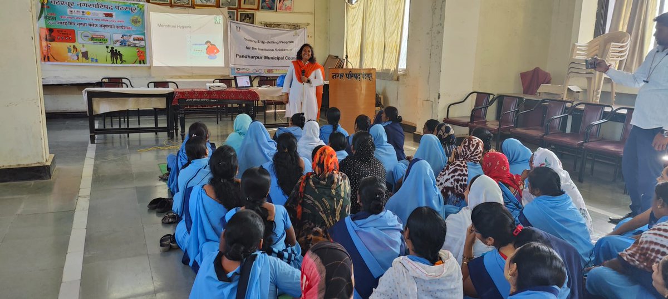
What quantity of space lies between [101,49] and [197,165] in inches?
279

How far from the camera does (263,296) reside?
1710 mm

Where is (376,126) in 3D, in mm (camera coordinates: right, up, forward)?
(370, 206, 3977)

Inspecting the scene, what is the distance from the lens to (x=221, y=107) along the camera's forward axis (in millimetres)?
9484

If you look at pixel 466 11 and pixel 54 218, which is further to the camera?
pixel 466 11

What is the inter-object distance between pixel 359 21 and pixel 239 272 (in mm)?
8219

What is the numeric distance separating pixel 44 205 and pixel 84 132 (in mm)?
3759

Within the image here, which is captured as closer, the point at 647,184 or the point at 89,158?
the point at 647,184

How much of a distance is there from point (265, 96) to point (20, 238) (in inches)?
175

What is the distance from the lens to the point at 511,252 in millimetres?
1732

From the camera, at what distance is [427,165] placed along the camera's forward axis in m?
2.70

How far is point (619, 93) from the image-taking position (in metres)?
6.38

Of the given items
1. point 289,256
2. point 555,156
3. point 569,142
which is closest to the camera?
point 289,256

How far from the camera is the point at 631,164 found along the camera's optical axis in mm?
3766

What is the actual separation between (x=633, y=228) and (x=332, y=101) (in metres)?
4.98

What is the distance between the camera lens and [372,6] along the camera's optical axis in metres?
8.77

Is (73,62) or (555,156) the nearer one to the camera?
(555,156)

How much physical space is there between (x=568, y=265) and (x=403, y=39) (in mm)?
6704

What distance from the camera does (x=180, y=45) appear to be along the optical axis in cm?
928

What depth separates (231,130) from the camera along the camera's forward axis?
7.74 m

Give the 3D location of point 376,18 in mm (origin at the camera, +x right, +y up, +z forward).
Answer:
(809, 2519, 8695)

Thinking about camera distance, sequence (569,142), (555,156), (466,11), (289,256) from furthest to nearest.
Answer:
(466,11)
(569,142)
(555,156)
(289,256)

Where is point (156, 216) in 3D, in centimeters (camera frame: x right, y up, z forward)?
(-148, -56, 376)
